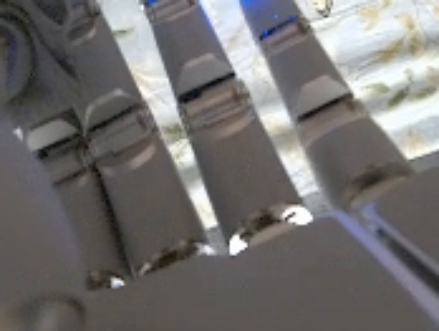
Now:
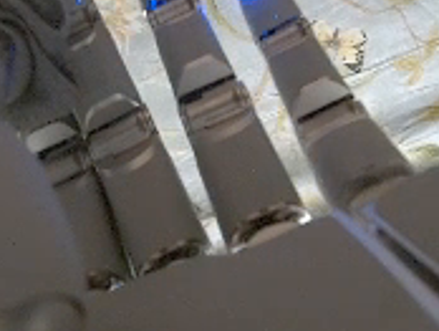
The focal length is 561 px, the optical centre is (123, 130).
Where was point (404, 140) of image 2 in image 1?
[361, 80]
